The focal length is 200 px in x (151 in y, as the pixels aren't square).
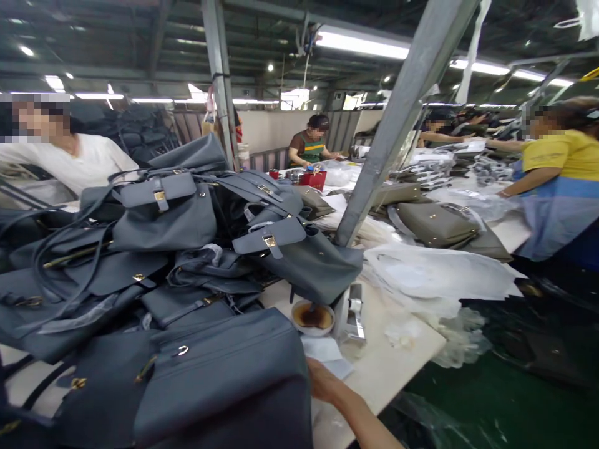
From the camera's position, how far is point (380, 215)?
1.13m

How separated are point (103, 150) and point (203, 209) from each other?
1131 mm

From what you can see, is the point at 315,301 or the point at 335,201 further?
the point at 335,201

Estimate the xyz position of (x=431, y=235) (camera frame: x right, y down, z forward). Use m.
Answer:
(0.527, 0.056, 0.912)

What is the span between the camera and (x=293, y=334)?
325mm

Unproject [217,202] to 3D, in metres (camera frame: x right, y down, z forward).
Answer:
(-0.260, -0.091, 0.583)

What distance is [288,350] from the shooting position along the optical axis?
315mm

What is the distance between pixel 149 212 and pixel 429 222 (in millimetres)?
1047

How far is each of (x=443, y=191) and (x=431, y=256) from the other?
90.0 cm

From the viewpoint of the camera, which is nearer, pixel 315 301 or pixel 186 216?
pixel 186 216

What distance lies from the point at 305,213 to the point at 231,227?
0.27 meters

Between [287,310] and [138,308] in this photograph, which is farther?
[287,310]

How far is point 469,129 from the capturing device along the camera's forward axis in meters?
2.93

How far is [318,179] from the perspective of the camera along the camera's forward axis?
3.992 ft

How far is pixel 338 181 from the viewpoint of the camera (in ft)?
5.27

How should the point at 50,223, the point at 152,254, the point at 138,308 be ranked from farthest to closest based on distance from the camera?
the point at 50,223 > the point at 152,254 > the point at 138,308

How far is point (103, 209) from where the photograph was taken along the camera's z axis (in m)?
0.56

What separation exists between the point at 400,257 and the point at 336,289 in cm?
40.4

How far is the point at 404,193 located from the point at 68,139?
5.671 feet

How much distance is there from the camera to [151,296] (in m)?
0.42

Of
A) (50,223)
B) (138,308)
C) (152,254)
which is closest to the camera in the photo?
(138,308)

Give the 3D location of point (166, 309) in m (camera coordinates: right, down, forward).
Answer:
(-0.306, 0.261, 0.408)

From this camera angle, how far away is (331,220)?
87.8 cm
